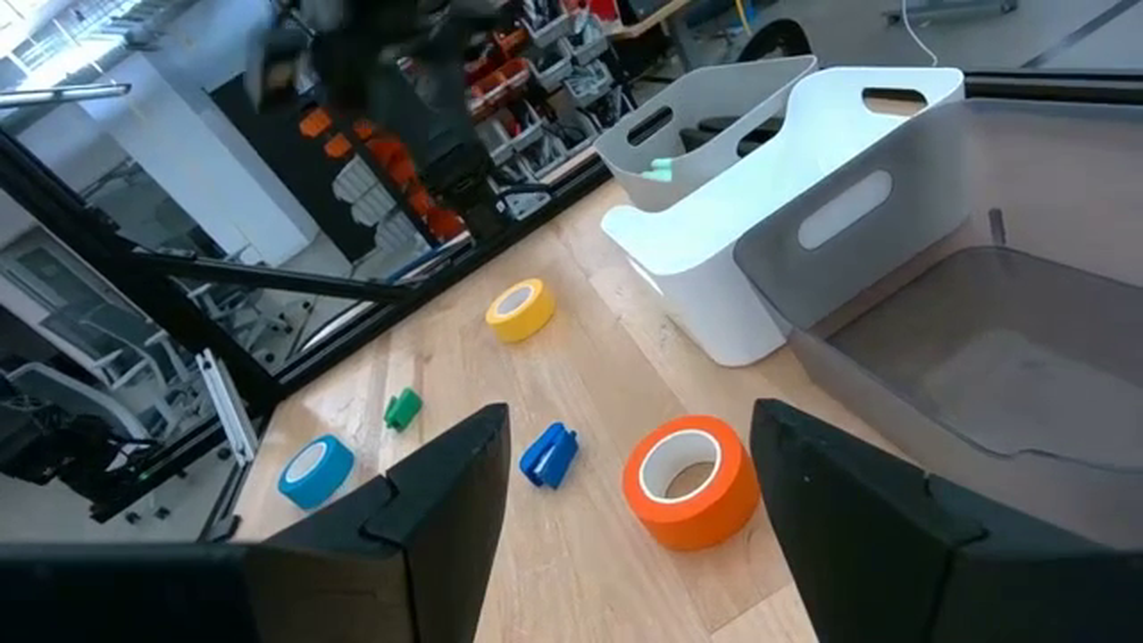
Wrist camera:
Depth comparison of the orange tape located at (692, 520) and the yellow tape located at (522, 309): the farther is the yellow tape.
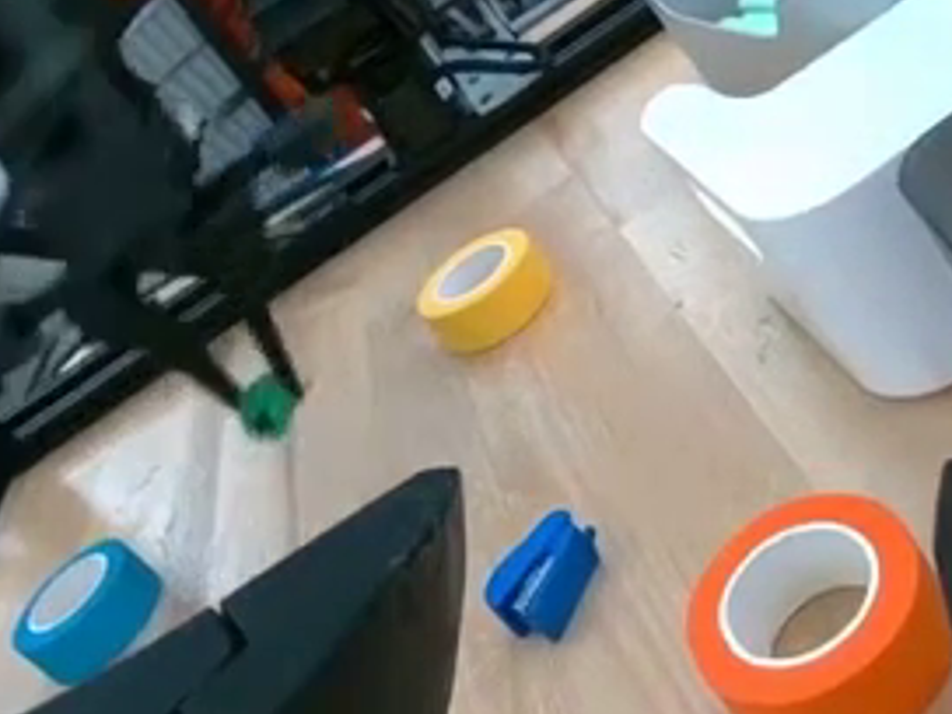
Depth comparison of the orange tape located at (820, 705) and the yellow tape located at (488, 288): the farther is the yellow tape.
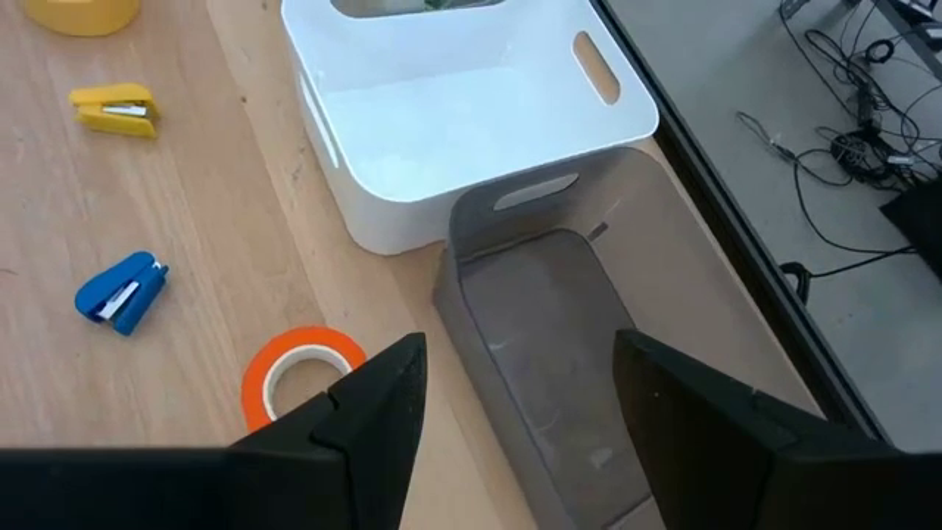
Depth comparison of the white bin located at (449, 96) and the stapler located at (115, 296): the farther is the white bin.
